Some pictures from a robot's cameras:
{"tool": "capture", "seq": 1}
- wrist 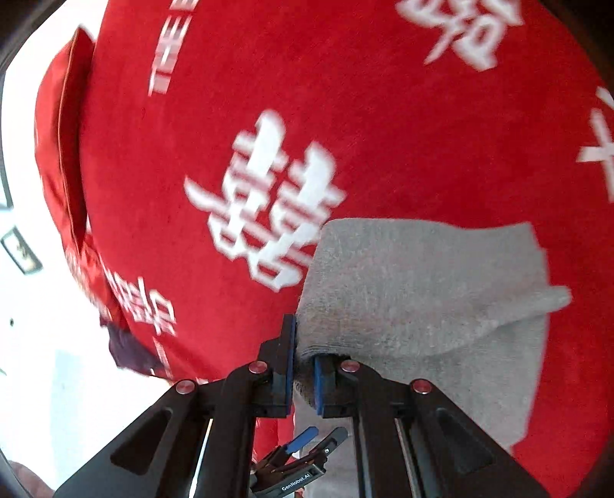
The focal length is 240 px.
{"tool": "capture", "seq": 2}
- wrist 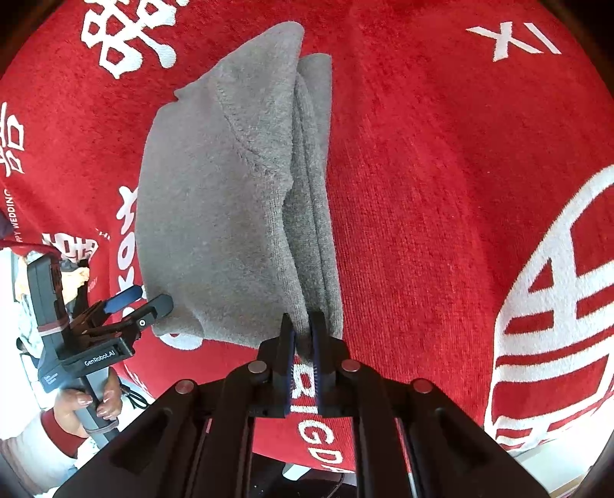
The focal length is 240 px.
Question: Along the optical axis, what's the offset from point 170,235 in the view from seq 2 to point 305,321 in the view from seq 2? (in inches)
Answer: -2.8

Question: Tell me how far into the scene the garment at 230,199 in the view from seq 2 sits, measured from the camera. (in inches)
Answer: 6.2

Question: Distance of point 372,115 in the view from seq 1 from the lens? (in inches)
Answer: 7.8

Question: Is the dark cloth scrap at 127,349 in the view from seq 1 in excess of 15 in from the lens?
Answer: Yes

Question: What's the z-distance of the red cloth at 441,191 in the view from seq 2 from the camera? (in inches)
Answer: 4.9

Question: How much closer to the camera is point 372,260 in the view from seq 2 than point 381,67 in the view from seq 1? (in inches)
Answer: 1.2

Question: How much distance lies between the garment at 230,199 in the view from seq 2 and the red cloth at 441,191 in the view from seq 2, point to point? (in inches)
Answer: 5.6

